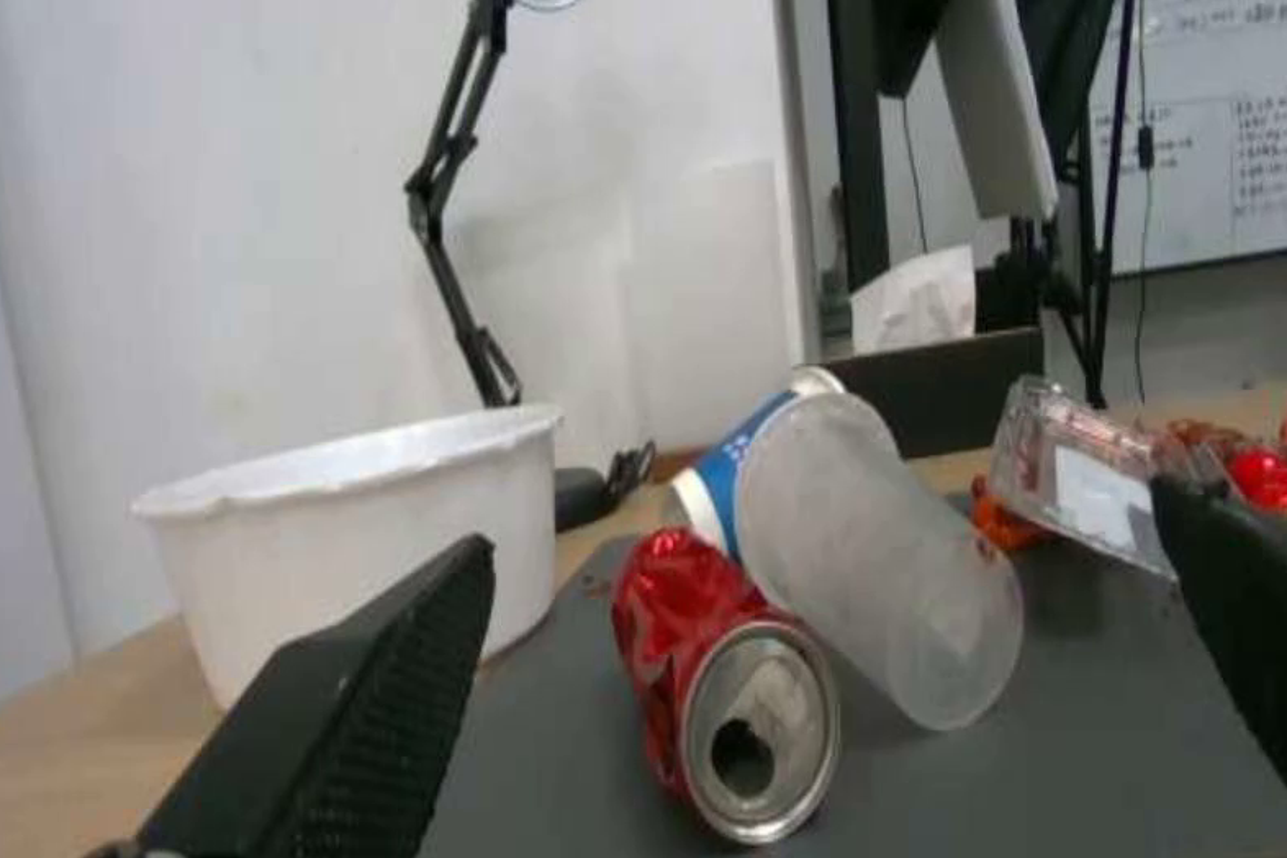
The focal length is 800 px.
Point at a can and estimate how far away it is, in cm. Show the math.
Location: (732, 678)
Edge pixels: (650, 763), (784, 612)
Size in the image = √((784 - 650)² + (763 - 612)²) = 202 px
Physical size ≈ 6.4 cm
Depth = focal length × physical size / size in the image = 800 × 6.4 / 202 = 25.3 cm
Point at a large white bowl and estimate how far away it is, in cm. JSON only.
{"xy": [274, 542], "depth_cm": 36.3}
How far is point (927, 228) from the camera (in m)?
2.61
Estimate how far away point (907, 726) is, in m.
0.30
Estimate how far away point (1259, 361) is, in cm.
266.2
